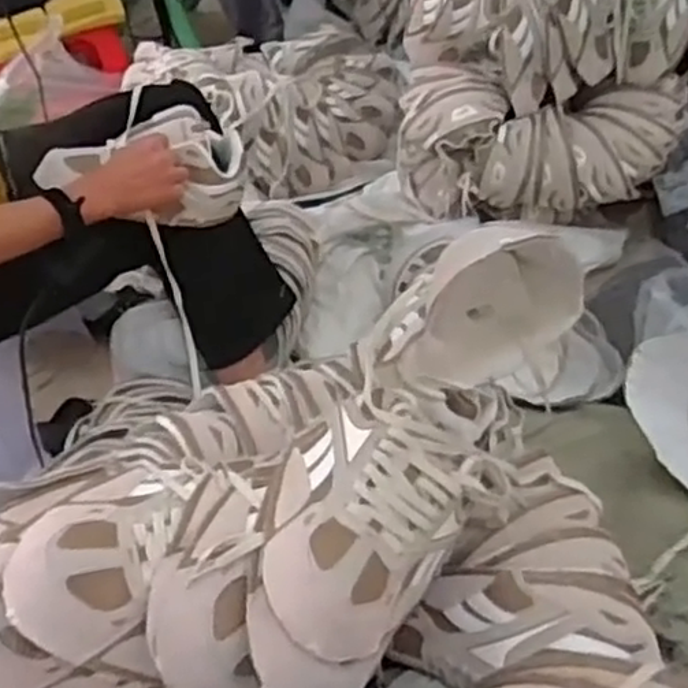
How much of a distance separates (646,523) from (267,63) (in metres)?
1.130

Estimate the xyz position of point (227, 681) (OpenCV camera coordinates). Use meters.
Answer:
(-0.075, 0.216, 0.568)

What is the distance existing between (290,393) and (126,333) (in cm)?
41.6

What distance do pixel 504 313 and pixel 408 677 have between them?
1.002ft

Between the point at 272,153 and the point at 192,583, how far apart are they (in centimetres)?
100.2

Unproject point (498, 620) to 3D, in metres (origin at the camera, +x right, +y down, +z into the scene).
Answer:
(0.111, 0.198, 0.639)

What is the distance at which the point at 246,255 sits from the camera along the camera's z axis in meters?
1.099

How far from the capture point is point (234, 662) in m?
0.567

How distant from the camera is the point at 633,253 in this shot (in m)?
1.315

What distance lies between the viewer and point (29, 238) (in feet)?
2.755

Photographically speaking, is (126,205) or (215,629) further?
(126,205)

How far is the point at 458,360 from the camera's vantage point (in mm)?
718

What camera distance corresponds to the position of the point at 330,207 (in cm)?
145.1

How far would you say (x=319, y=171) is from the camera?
150.0 cm

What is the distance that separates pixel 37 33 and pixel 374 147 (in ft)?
2.372

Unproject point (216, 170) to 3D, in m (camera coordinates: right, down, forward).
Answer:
(-0.150, -0.205, 0.994)

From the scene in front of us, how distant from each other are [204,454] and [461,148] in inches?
27.57

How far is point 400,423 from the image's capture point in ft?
2.087

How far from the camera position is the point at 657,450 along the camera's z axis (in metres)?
0.843
